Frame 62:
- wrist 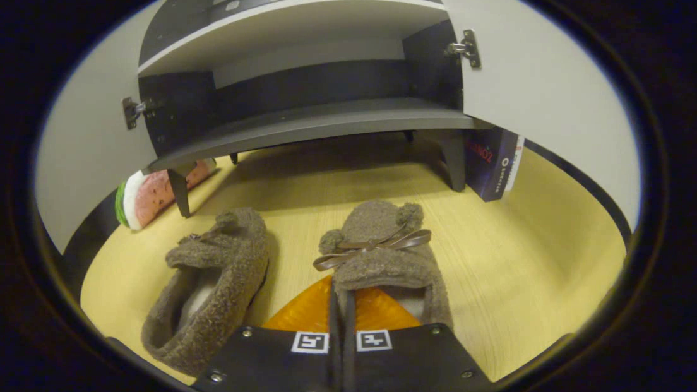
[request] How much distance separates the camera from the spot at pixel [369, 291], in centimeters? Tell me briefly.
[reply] Around 11.3 cm.
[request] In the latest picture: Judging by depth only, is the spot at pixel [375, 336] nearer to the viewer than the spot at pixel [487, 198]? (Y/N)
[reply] Y
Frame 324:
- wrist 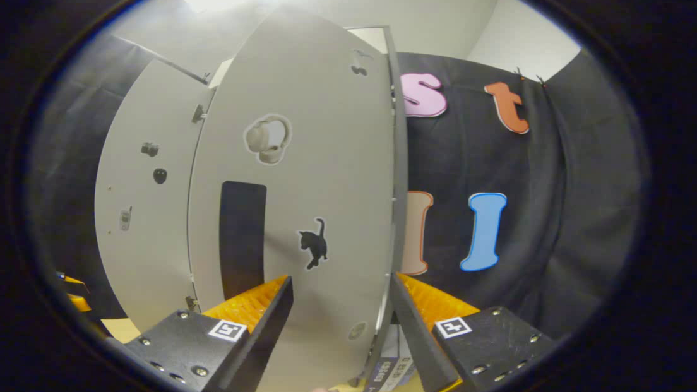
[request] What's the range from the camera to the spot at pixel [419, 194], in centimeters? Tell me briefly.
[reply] 61.8 cm from the camera.
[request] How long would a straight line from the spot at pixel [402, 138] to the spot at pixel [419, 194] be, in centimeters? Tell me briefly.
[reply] I get 36.1 cm.
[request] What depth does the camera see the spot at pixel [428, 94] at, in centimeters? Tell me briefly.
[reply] The spot at pixel [428, 94] sits about 62.4 cm away.
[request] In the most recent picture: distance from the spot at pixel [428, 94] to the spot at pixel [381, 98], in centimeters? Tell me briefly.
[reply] Approximately 48.5 cm.
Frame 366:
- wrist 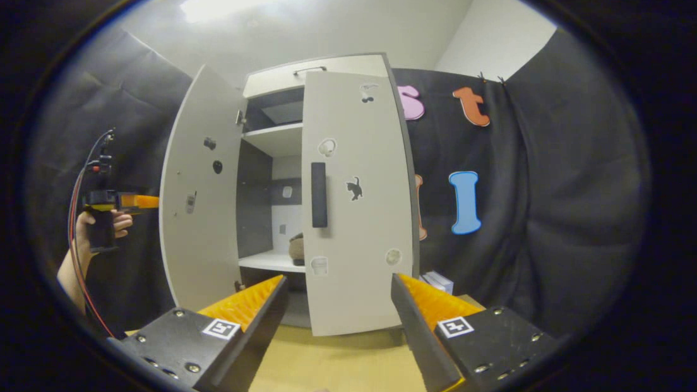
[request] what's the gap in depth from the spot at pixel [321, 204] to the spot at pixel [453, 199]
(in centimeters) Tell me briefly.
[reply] It's 42.9 cm farther away.
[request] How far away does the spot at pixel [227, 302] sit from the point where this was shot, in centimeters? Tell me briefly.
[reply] It's 8.9 cm away.
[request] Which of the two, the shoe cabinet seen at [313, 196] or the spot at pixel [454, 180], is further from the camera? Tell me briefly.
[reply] The spot at pixel [454, 180], it's more distant.
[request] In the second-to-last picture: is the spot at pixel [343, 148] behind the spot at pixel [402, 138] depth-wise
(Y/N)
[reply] N
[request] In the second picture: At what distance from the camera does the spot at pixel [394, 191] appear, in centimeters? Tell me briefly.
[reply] 30.0 cm or so.
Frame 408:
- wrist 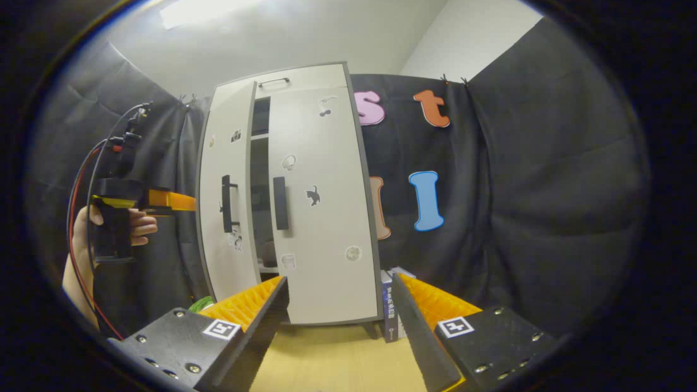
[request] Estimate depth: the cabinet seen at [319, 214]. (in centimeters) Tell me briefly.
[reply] Its depth is about 52.1 cm.
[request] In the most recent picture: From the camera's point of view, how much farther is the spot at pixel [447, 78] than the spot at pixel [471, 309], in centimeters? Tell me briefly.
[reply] Close to 103.7 cm.
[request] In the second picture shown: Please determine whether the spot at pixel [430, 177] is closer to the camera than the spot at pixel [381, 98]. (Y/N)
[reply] N
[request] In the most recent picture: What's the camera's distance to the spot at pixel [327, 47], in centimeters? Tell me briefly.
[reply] Its depth is about 149.0 cm.
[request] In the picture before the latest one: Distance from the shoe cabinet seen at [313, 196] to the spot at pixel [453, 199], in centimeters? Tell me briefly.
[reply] 69.1 cm
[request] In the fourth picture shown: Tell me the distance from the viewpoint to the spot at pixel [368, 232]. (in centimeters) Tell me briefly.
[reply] It's about 53.3 cm away.
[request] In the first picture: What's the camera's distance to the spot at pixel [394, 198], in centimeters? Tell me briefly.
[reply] The depth is 28.3 cm.
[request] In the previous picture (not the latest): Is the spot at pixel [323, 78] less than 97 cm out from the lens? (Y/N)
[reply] Y
